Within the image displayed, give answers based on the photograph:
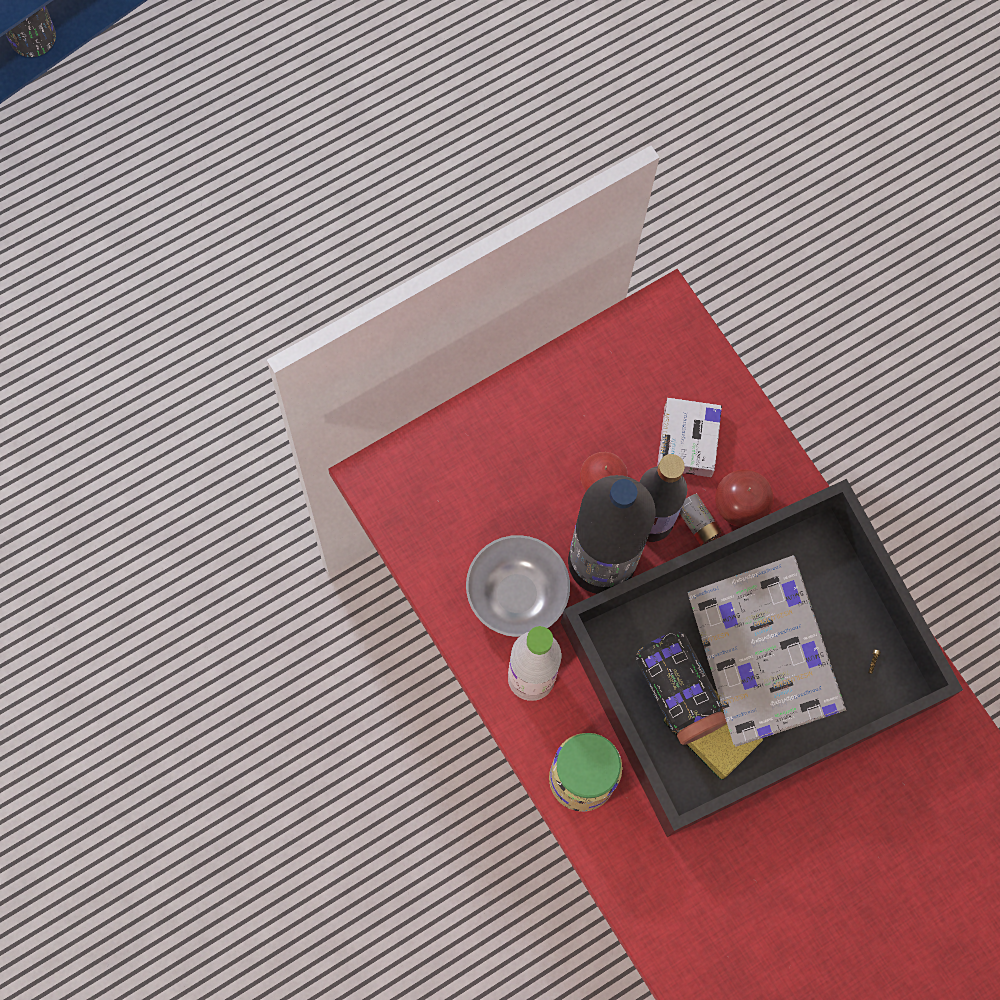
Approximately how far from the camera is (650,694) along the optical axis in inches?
89.24

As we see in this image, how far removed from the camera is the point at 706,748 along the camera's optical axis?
2.212 m

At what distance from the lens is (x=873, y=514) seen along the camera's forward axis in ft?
10.647

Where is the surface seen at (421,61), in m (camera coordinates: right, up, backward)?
(-0.152, 0.851, -3.483)

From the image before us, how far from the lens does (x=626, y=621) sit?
2293 mm

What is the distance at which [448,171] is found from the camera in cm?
341.8

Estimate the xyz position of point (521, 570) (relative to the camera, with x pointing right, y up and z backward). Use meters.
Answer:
(0.028, -0.091, -2.307)

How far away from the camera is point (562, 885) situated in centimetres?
304.4

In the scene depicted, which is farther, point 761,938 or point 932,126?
point 932,126

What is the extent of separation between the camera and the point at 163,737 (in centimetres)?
309.8

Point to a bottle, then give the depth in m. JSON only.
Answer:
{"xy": [665, 494], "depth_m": 2.165}

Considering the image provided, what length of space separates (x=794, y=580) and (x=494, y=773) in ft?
3.392

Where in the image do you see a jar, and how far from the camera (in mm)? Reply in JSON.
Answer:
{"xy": [681, 687], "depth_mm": 2164}

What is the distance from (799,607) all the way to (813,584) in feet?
0.427

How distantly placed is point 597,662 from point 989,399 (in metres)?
1.413

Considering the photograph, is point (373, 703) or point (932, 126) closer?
point (373, 703)

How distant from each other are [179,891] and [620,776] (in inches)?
46.06

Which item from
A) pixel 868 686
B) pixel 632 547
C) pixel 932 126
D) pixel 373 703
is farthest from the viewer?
pixel 932 126

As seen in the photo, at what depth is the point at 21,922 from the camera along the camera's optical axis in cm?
300.4
